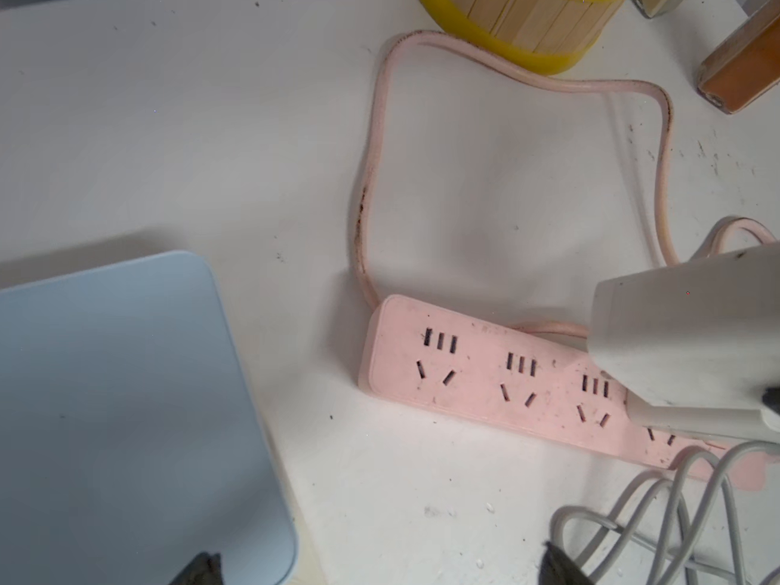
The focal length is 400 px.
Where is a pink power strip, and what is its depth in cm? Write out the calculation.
Position in the image: (477, 389)
Opposite edges: (533, 435), (559, 345)
Size in the image = sqrt((559 - 533)**2 + (435 - 345)**2) = 94 px
Physical size ~ 4.3 cm
Depth = focal length * physical size / size in the image = 400 * 4.3 / 94 = 18.3 cm
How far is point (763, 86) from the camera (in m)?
0.324
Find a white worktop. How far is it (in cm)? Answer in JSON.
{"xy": [50, 147], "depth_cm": 19.0}
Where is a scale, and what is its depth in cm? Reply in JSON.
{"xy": [17, 425], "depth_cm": 13.2}
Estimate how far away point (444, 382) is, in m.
0.180
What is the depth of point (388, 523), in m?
0.186
